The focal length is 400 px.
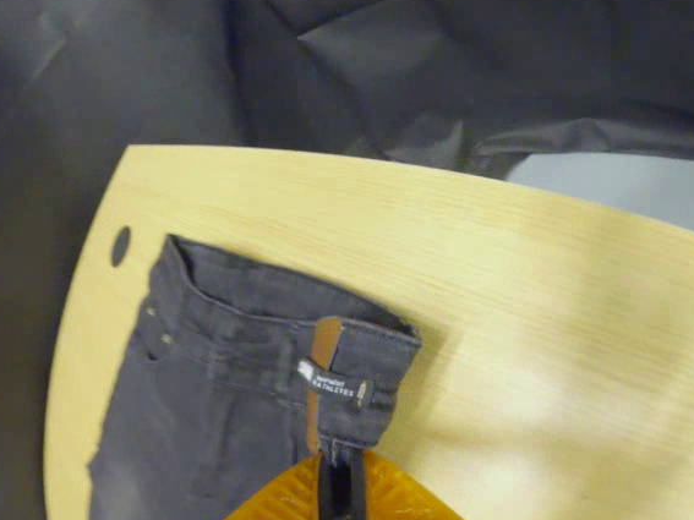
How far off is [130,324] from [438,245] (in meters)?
0.325

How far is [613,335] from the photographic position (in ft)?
0.490

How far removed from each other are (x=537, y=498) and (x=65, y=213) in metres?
0.688

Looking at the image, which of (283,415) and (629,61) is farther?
(629,61)

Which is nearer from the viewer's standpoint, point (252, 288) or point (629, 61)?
point (252, 288)

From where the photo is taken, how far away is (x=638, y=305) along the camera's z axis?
0.481 ft

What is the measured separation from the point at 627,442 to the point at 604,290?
3.24 inches

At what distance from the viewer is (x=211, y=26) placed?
567 mm

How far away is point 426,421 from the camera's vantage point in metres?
0.185

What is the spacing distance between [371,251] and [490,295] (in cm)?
7.7

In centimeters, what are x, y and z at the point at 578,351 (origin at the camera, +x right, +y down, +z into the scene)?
(10.8, 4.6, 15.7)

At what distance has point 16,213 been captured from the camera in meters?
0.441

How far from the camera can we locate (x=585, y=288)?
163 mm

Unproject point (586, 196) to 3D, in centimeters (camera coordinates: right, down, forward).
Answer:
(59.3, -19.2, 84.6)

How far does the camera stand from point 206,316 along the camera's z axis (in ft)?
0.873

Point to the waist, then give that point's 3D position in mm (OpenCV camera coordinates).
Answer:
(276, 334), at (-44, 52, 238)

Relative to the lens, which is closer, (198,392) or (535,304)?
(535,304)

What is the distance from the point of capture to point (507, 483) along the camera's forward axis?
5.99 inches
